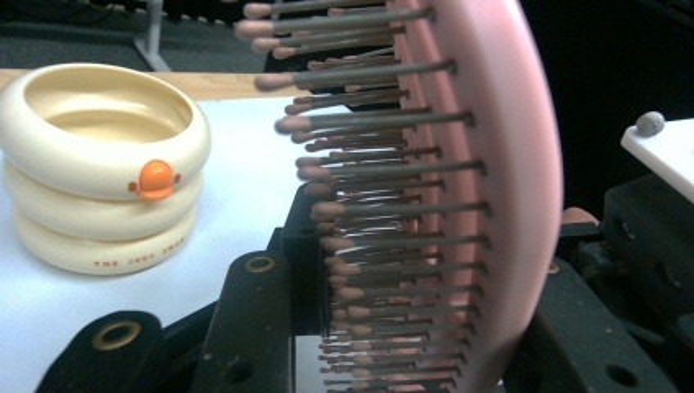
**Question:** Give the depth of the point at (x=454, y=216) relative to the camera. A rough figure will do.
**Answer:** About 6 centimeters.

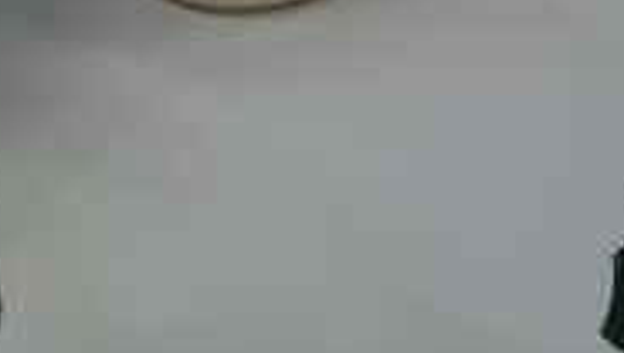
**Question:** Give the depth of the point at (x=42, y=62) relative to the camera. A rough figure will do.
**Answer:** About 27 centimeters.

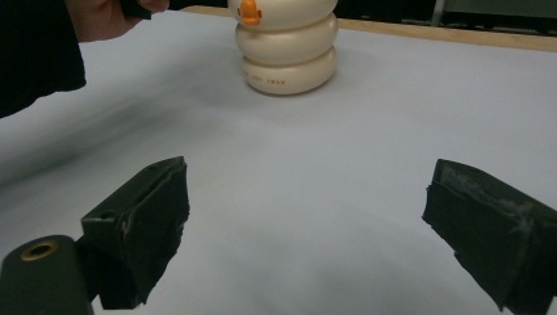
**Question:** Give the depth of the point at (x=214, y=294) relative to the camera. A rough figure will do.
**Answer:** About 15 centimeters.

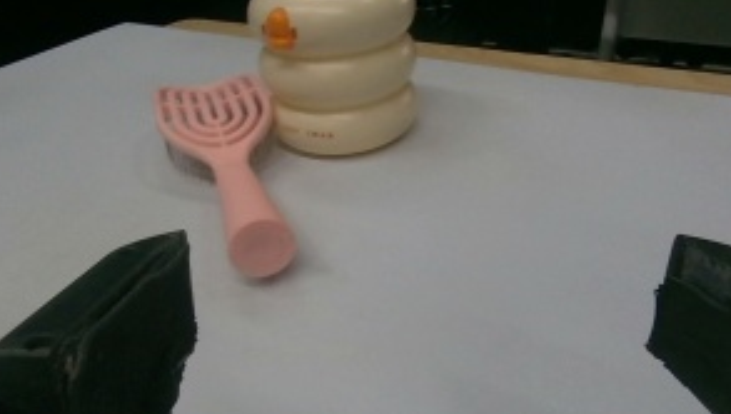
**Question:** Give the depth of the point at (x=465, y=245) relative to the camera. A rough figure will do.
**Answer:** About 27 centimeters.

